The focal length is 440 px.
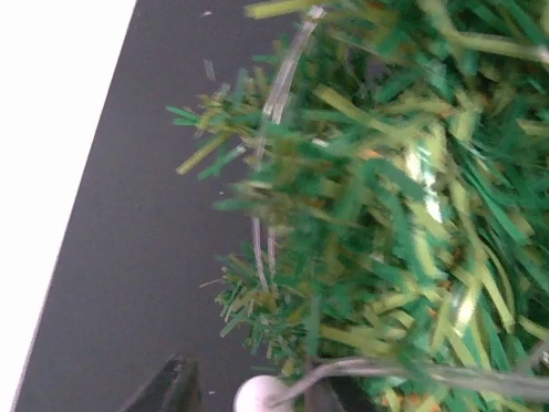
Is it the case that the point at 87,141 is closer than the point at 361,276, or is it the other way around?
the point at 361,276

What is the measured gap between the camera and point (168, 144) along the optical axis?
47.9cm

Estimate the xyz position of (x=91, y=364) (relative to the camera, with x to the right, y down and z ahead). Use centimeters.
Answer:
(-19.7, 17.1, 44.8)

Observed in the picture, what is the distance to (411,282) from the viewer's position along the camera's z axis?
8.5 cm

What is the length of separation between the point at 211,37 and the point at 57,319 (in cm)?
37.4

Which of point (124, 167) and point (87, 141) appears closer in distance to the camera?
point (124, 167)

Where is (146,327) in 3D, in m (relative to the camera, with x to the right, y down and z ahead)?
(-0.128, 0.122, 0.425)

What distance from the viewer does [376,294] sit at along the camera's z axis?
0.278 feet

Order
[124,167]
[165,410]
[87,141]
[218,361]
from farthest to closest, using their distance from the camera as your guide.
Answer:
1. [87,141]
2. [124,167]
3. [218,361]
4. [165,410]

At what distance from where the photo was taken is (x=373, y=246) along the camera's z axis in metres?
0.086

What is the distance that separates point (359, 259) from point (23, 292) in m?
0.528

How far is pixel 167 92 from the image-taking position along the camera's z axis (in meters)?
0.504

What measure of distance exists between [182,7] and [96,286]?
1.144 feet

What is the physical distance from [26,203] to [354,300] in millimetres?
509

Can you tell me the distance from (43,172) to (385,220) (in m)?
0.518

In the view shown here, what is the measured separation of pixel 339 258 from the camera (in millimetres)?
88

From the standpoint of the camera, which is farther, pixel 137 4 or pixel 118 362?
pixel 137 4

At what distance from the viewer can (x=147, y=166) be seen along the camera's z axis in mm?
487

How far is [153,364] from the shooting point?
16.07 inches

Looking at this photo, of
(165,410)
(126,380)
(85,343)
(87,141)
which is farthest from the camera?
(87,141)

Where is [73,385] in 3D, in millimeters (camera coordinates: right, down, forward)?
(-219, 196, 453)

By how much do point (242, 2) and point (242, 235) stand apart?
26.3 cm

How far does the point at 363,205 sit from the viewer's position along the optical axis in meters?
0.086
